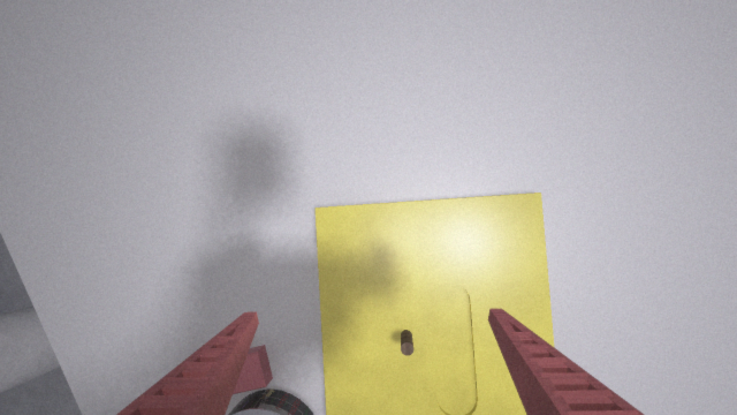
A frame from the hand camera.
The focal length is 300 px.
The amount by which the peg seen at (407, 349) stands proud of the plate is 2.4 cm.
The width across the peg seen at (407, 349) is 0.9 cm.
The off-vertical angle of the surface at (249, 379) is 90°.
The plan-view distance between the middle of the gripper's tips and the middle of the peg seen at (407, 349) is 6.3 cm.
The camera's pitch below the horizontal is 84°.
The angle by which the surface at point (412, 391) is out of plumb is 90°.
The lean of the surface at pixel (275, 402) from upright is 0°.
